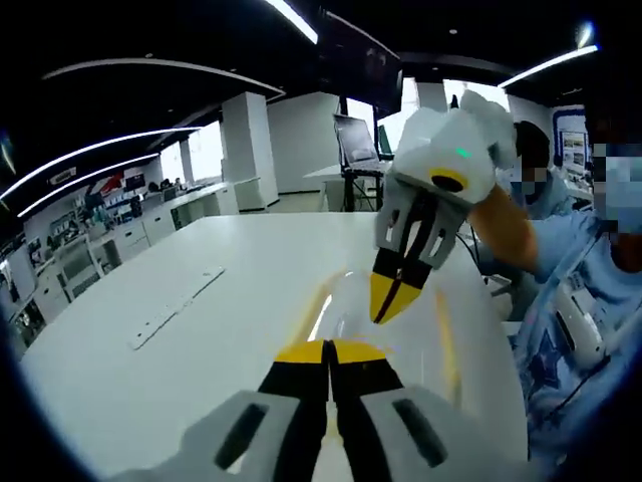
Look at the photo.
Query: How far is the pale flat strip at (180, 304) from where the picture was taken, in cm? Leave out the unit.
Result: 35.0
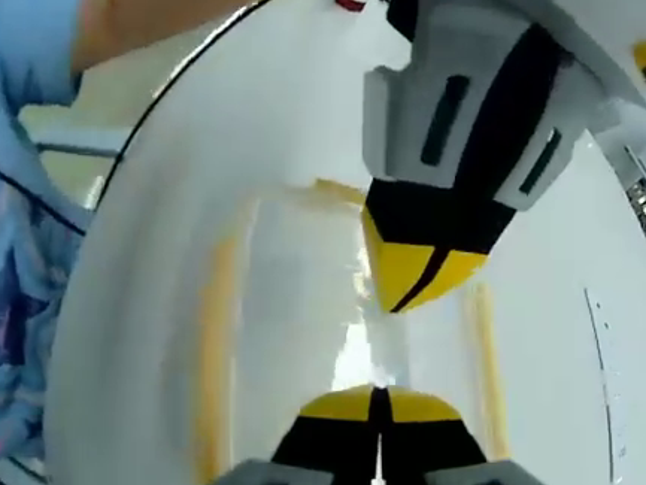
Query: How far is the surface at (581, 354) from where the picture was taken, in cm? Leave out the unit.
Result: 26.9
